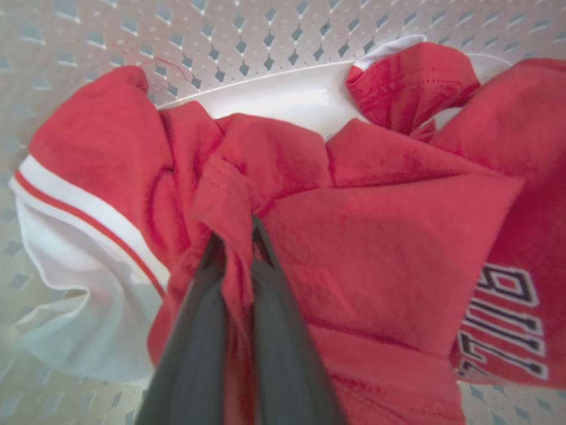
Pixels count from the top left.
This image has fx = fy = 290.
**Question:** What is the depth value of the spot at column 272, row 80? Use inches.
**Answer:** From the lens, the spot at column 272, row 80 is about 5.7 in away.

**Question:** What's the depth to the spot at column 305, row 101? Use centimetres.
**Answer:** The spot at column 305, row 101 is at a depth of 15.6 cm.

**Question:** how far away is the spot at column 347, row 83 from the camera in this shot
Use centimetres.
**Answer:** In camera coordinates, the spot at column 347, row 83 has a depth of 15.1 cm.

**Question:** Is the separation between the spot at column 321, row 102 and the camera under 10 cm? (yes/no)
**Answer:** no

